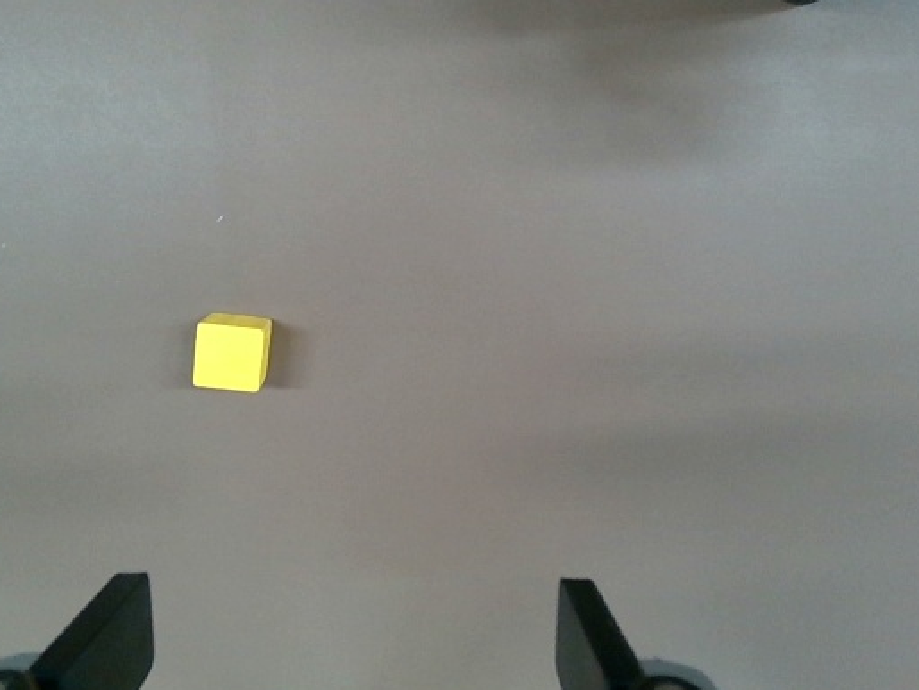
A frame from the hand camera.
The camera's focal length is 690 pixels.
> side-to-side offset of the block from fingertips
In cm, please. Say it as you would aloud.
left: twelve centimetres
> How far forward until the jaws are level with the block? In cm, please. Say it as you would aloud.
thirty-six centimetres
